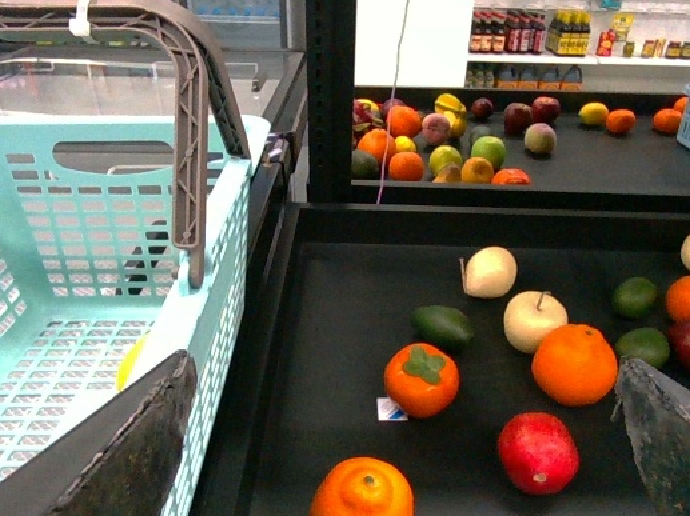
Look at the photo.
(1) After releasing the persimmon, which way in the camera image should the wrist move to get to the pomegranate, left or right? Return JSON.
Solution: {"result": "right"}
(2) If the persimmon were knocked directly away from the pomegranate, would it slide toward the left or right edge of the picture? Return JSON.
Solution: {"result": "left"}
